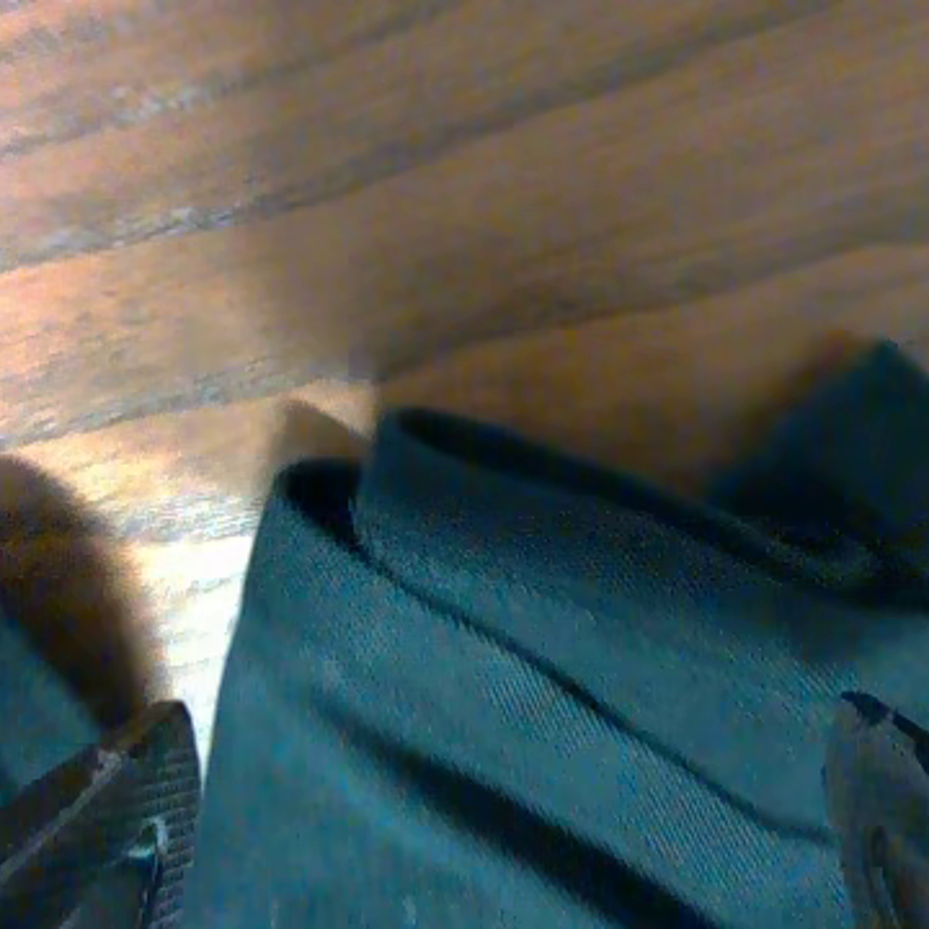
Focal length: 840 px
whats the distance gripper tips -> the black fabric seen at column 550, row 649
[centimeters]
Around 3.3cm, I'd say.
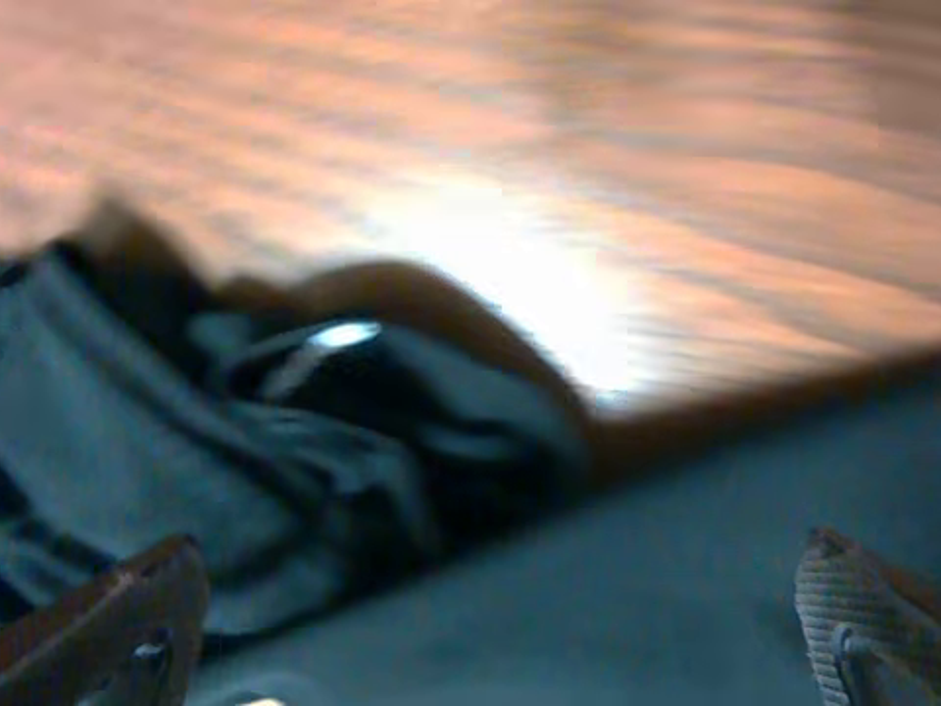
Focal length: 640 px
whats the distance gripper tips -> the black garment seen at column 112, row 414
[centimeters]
Around 19.0cm, I'd say.
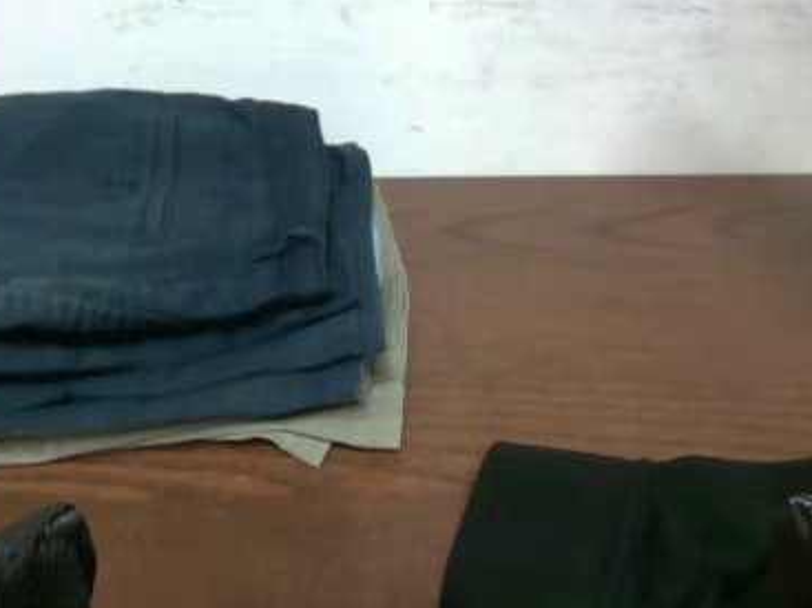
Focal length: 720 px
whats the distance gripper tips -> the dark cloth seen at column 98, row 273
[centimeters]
Around 28.3cm, I'd say.
